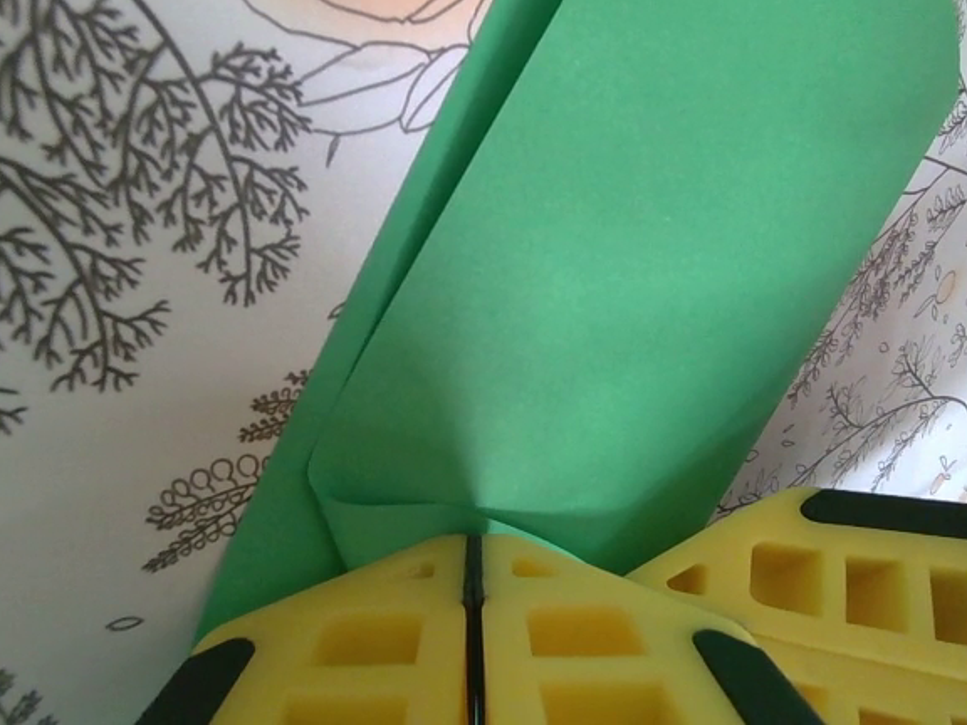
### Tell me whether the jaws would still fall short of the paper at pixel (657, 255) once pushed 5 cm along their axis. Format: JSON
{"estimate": false}

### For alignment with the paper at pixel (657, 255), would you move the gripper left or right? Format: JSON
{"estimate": "right"}

